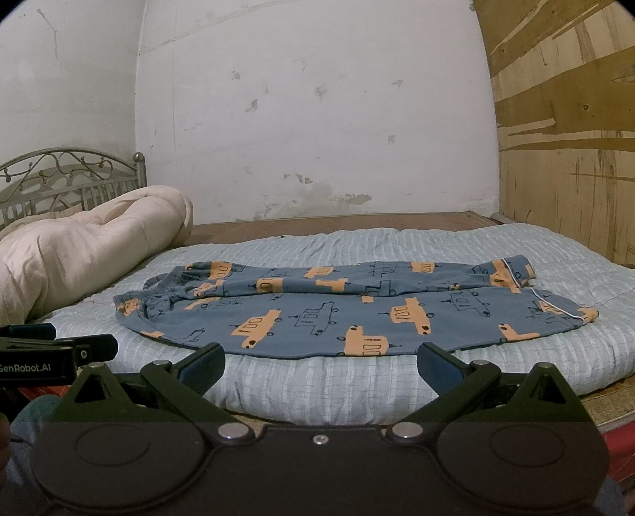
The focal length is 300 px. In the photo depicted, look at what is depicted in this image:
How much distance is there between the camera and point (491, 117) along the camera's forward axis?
123.1cm

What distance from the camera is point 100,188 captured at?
1.362 m

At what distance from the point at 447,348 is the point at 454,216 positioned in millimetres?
1245

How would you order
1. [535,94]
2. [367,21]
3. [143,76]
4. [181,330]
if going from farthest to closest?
[143,76] → [367,21] → [535,94] → [181,330]

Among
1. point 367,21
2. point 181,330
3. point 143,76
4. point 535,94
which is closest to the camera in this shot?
point 181,330

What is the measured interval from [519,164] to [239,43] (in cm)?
165.4

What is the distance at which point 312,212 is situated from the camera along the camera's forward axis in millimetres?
1609

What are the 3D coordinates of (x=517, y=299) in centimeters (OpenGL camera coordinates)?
(25.5, -3.3, -32.8)

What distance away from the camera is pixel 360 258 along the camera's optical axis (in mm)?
596

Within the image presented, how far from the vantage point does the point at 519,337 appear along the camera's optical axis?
0.238m

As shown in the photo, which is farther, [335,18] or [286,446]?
[335,18]

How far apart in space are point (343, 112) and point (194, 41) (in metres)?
1.139

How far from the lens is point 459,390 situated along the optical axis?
73 millimetres

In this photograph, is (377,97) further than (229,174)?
No

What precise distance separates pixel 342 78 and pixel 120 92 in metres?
1.466

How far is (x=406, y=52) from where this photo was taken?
1210 mm

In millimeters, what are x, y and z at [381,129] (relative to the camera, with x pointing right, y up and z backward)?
(303, 747, -1389)

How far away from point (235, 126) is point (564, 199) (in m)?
1.650

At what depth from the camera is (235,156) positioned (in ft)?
5.180

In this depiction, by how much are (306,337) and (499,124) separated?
152.0 cm

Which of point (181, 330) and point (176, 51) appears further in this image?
point (176, 51)

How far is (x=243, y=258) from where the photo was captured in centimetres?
69.3

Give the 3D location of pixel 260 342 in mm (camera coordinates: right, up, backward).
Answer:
(-64, -71, -297)
